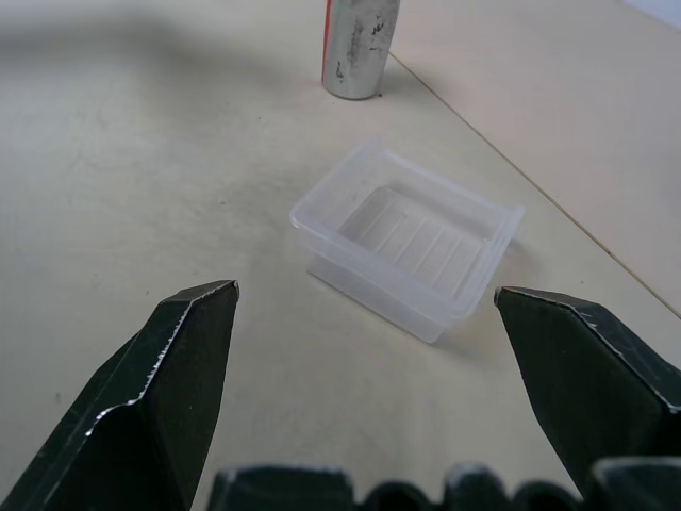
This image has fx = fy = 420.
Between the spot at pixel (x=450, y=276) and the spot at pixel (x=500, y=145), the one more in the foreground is the spot at pixel (x=450, y=276).
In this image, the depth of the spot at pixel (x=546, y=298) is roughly 83 millimetres.
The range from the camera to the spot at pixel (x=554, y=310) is 79 millimetres.
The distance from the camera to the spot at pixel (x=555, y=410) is 78 millimetres.
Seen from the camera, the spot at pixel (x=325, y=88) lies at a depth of 363 millimetres.
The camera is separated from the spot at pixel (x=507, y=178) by 318 millimetres.
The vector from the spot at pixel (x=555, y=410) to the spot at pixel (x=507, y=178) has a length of 270 millimetres.
